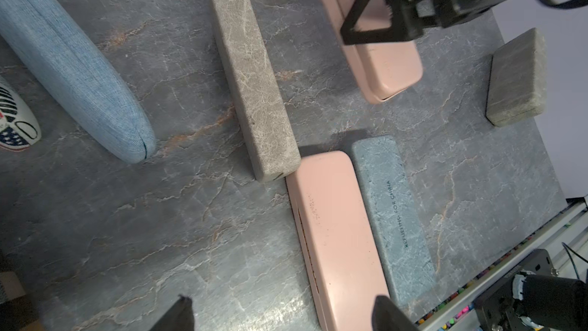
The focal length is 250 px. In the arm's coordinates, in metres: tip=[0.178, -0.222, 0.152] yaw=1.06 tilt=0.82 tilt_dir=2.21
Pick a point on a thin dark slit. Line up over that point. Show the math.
Thin dark slit: pixel (387, 95)
Going straight down, the gripper lands at: (213, 271)
Error right in the picture ≈ 0.136 m
Error up in the picture ≈ 0.145 m
Picture right, in the arm's axes = (cos(yaw), sin(yaw)) = (cos(1.06), sin(1.06)) = (0.489, 0.872)
Picture up, in the arm's axes = (-sin(yaw), cos(yaw)) = (-0.872, 0.489)
Move = error right * picture right + error up * picture up = 0.136 * (0.489, 0.872) + 0.145 * (-0.872, 0.489) = (-0.060, 0.189) m
Target = tip + move = (0.178, -0.222) + (-0.060, 0.189) = (0.118, -0.033) m
Distance to move = sqrt((-0.060)^2 + 0.189^2) = 0.198 m
Lined up before the move (within 0.02 m)? 0.198 >= 0.02, so no
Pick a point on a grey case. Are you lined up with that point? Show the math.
Grey case: pixel (254, 76)
Going straight down, the gripper lands at: (213, 271)
Error right in the picture ≈ 0.011 m
Error up in the picture ≈ 0.140 m
Picture right, in the arm's axes = (cos(yaw), sin(yaw)) = (cos(1.06), sin(1.06)) = (0.489, 0.872)
Picture up, in the arm's axes = (-sin(yaw), cos(yaw)) = (-0.872, 0.489)
Move = error right * picture right + error up * picture up = 0.011 * (0.489, 0.872) + 0.140 * (-0.872, 0.489) = (-0.117, 0.078) m
Target = tip + move = (0.178, -0.222) + (-0.117, 0.078) = (0.061, -0.144) m
Distance to move = sqrt((-0.117)^2 + 0.078^2) = 0.141 m
Lined up (within 0.02 m)? 0.141 >= 0.02, so no
